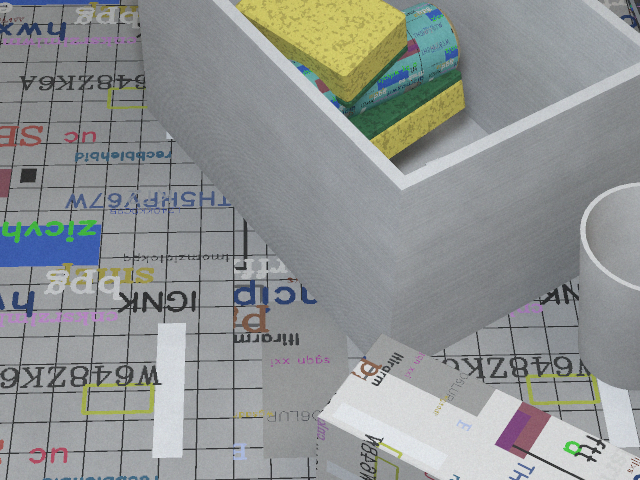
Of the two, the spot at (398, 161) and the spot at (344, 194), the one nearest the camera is the spot at (344, 194).
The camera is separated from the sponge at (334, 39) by 96.6 cm.
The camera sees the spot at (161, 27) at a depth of 103.1 cm.
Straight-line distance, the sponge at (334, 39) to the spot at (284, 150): 8.2 cm.
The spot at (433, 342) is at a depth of 95.9 cm.
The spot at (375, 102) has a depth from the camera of 100.7 cm.
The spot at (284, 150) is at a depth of 94.2 cm.
